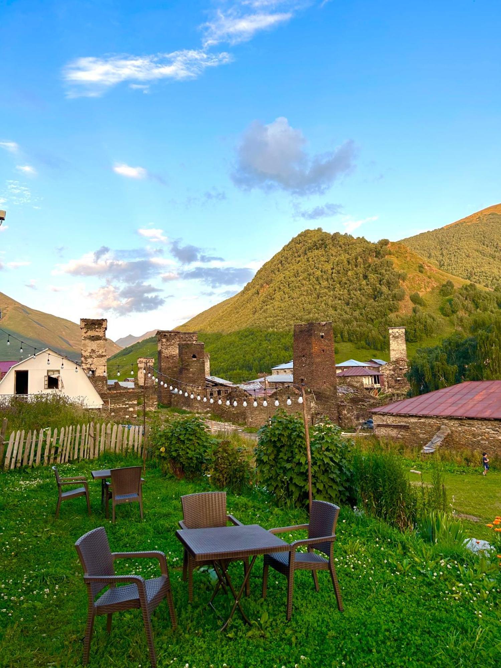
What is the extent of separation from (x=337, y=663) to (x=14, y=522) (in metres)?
5.44

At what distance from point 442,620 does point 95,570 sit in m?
3.11

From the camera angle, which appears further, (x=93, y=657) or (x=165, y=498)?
(x=165, y=498)

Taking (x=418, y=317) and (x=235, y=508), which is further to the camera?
(x=418, y=317)

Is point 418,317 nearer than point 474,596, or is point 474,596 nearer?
point 474,596

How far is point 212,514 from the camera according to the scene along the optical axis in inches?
189

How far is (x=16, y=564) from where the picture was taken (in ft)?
17.3

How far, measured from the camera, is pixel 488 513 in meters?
9.00

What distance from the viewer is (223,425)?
21062mm

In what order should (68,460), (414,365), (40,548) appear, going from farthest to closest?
(414,365) > (68,460) > (40,548)

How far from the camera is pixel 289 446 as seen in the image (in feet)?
24.7

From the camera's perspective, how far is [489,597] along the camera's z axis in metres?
4.45

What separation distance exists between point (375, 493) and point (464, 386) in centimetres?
1611

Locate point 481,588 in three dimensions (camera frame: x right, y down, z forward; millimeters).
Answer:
(2435, 2682, 4625)

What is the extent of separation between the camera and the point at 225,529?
4398 mm

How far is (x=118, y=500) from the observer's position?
6.81 m

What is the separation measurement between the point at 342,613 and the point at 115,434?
31.1 feet

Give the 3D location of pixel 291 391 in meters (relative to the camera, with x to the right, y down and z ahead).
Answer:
(2.22, 3.10, 23.58)

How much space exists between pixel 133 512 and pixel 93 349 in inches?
577

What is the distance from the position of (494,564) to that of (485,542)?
3.15ft

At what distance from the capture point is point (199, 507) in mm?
4785

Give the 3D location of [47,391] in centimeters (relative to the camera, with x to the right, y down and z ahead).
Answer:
(-925, 262, 1997)

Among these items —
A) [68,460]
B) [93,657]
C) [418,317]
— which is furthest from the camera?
[418,317]
